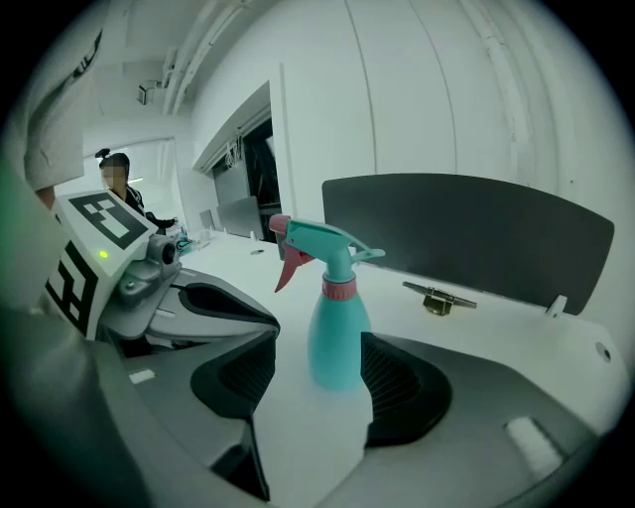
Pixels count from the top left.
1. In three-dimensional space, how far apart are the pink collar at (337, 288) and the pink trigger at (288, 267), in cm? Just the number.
4.4
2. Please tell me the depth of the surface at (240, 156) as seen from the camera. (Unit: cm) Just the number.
126.3
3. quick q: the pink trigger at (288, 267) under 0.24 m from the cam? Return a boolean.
true
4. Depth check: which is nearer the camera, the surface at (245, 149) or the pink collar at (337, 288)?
pink collar at (337, 288)
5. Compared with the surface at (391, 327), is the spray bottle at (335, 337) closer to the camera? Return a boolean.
true
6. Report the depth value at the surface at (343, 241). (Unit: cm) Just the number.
10.8
